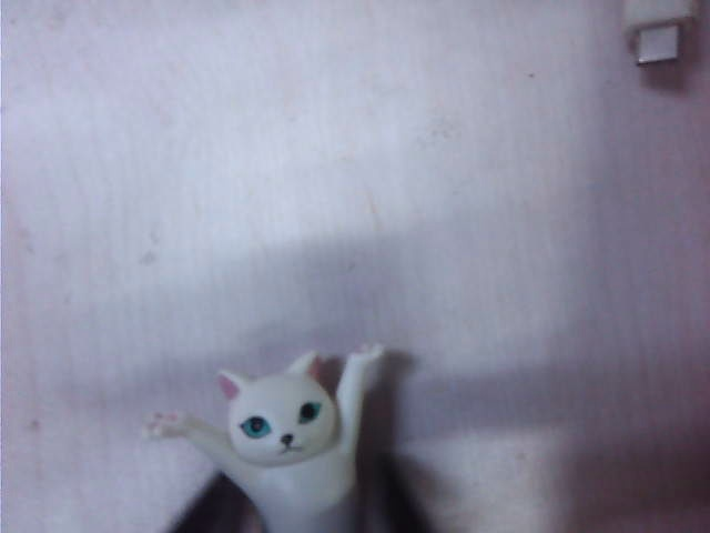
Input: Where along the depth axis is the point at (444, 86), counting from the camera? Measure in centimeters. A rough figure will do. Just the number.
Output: 10
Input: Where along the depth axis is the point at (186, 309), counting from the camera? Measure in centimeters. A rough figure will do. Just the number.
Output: 10
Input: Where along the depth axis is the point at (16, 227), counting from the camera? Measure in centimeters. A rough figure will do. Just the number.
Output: 10
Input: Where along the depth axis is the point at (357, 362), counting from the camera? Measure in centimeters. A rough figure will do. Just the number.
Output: 10
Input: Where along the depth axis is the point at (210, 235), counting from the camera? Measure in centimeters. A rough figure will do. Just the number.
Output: 10
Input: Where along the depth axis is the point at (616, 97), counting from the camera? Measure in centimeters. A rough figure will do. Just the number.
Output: 11
